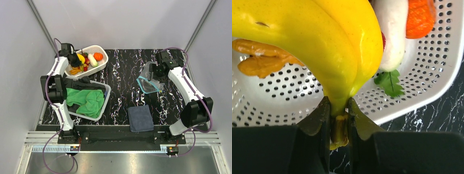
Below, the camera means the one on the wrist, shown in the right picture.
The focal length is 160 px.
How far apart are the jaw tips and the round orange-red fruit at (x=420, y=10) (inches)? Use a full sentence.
The separation between the fingertips and the round orange-red fruit at (x=420, y=10) measures 7.0 inches.
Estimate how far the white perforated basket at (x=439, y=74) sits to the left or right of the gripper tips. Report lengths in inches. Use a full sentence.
The side-to-side move that centers the gripper on the white perforated basket at (x=439, y=74) is 6.6 inches right.
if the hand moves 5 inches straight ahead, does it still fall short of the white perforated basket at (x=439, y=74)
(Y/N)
N
